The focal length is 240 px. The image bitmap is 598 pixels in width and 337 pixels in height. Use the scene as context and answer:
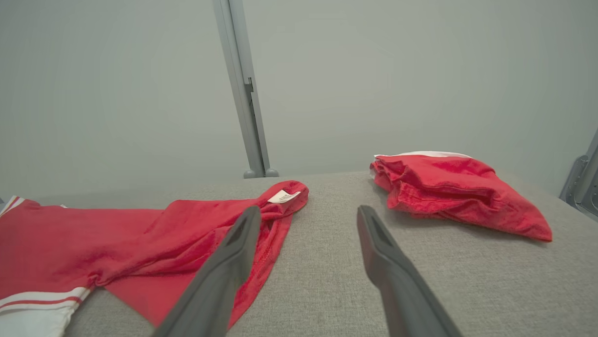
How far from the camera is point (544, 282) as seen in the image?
6.94 inches

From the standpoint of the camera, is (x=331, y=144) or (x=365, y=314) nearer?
(x=365, y=314)

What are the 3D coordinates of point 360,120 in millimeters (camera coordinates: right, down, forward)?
(171, -133, 680)

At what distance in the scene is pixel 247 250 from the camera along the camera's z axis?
0.083 metres

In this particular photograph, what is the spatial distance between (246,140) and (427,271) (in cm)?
62.7

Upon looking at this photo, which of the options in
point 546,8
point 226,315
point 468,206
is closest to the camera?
point 226,315

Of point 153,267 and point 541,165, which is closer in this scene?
point 153,267

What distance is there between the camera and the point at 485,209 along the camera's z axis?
0.216 metres

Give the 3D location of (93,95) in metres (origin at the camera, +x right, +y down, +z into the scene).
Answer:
(-0.569, -0.202, 0.680)

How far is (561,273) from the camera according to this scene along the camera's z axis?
18.3cm

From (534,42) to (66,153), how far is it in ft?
4.350

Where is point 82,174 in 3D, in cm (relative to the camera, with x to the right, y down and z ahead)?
(-70.3, 1.9, 77.8)

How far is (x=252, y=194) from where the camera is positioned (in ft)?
1.161

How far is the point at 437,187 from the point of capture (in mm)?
235

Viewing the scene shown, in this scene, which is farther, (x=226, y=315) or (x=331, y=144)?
(x=331, y=144)

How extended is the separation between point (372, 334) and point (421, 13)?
669 mm

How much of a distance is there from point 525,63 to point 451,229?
61.4 cm

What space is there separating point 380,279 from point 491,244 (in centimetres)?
21.7

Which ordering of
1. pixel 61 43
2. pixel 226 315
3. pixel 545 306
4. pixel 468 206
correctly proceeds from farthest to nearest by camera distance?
pixel 61 43, pixel 468 206, pixel 545 306, pixel 226 315

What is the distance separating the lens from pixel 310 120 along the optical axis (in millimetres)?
692

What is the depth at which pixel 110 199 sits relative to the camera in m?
0.397

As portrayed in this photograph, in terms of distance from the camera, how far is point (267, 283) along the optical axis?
197 millimetres

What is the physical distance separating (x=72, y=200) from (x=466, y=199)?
599 millimetres
